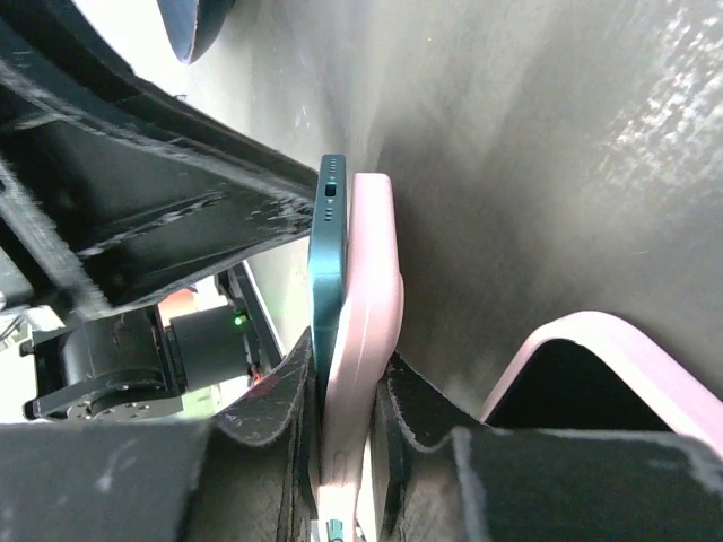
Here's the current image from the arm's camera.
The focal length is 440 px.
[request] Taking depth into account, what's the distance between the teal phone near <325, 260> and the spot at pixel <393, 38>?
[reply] 3.1 inches
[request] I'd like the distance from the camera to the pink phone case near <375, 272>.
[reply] 3.8 inches
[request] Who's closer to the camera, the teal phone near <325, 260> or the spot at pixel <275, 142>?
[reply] the teal phone near <325, 260>
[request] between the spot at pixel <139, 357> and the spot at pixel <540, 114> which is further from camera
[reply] the spot at pixel <139, 357>
